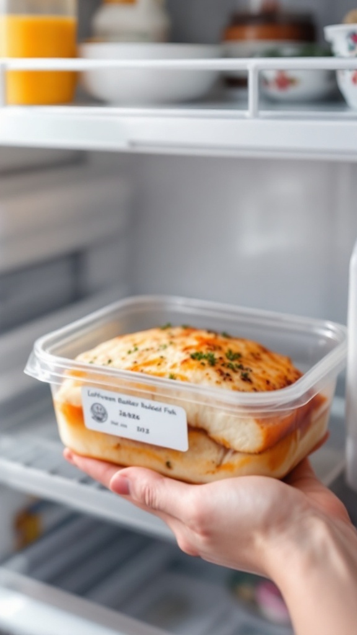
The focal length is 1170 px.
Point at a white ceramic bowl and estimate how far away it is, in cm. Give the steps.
Position in the image: (147, 77)
Edge pixels: (82, 74), (218, 72)
Size in pixels = √((218 - 82)² + (74 - 72)²) = 136 px
Physical size ≈ 15.3 cm
Distance from the camera = focal length × physical size / size in pixels = 1170 × 15.3 / 136 = 131.6 cm
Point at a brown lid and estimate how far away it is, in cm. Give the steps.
Position in the image: (271, 25)
Edge pixels: (228, 25), (314, 25)
Size in pixels = 314 - 228 = 86 px
Physical size ≈ 10.2 cm
Distance from the camera = focal length × physical size / size in pixels = 1170 × 10.2 / 86 = 138.8 cm
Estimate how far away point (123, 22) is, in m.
1.39
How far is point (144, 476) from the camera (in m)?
1.17
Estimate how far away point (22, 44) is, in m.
1.30
